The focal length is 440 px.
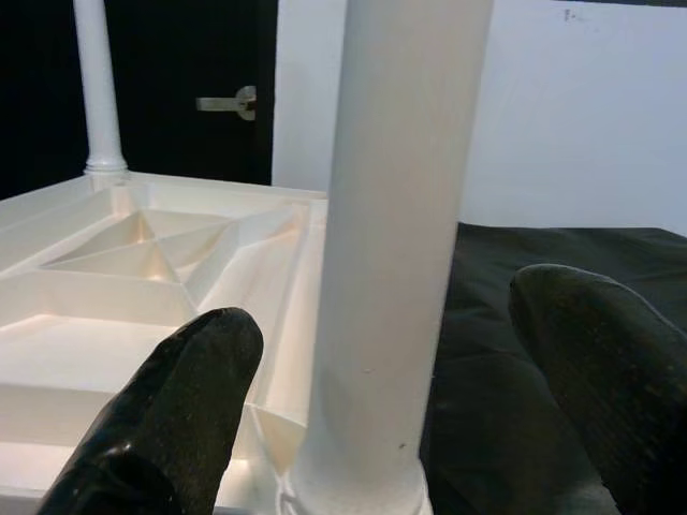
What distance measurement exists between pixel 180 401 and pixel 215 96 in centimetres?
84.5

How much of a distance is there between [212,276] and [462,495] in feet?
0.789

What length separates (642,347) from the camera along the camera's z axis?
2.51 inches

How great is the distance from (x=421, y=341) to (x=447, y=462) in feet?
0.418

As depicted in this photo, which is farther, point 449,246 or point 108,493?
point 449,246

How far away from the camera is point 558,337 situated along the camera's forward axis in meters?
0.081

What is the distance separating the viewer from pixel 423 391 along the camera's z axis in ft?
0.372

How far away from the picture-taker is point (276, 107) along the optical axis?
720 mm

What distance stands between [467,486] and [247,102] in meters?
0.760

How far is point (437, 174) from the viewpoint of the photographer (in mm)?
90

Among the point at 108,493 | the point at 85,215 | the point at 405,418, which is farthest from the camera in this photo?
the point at 85,215

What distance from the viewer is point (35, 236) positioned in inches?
15.07

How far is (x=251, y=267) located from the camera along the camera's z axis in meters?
0.379

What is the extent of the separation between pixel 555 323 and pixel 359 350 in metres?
0.043

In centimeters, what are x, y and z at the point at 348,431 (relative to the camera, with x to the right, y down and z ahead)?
(0.1, 4.5, 11.2)

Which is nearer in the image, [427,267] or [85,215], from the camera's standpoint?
[427,267]

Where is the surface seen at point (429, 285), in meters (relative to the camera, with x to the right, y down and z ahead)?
(0.019, 0.007, 0.099)

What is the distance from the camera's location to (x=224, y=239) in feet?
1.347

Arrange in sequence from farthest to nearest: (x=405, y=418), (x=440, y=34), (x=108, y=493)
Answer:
(x=405, y=418) → (x=440, y=34) → (x=108, y=493)

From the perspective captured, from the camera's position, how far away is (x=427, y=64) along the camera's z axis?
3.25 inches

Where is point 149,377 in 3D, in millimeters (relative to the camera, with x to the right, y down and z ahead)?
(-30, 19, 67)

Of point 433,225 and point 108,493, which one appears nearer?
point 108,493

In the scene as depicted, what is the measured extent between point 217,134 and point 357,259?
81.1 cm
